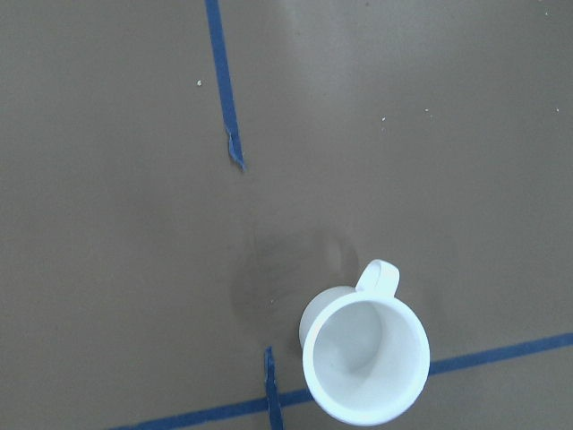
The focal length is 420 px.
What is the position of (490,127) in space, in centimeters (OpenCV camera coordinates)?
(16.3, -7.2, 33.3)

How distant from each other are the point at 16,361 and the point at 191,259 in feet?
0.460

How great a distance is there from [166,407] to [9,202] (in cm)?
18.4

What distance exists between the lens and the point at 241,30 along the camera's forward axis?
317 mm

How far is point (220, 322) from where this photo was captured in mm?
307

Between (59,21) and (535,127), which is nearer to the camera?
(59,21)

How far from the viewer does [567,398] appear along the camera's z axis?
1.078ft

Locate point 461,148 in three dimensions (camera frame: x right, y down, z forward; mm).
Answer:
(138, -55, 330)

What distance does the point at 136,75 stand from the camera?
0.308m

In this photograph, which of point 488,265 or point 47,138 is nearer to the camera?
point 47,138

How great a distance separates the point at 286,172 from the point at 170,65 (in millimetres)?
117

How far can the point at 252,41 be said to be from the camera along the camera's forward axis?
0.318 metres

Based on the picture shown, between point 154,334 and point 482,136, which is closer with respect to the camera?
point 154,334

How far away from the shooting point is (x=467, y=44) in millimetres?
335

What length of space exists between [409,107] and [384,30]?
6.4 centimetres

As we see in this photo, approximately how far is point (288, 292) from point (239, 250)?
0.049 m

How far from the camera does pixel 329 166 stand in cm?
31.9

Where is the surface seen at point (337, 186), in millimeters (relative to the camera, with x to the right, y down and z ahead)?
(39, -24, 319)

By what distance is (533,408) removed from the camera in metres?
0.325

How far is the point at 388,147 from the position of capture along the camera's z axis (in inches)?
12.76

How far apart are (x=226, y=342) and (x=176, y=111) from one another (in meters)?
0.175
